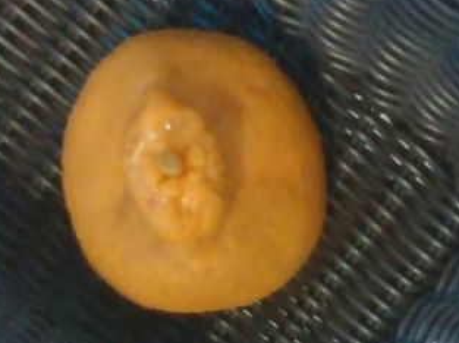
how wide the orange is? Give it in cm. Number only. 9.5
